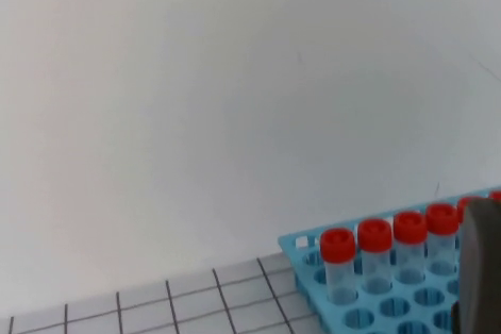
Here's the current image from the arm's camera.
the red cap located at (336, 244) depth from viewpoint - 54.4 centimetres
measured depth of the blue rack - 54.4 centimetres
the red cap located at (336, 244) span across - 2.9 centimetres
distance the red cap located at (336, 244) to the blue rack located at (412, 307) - 8.2 centimetres
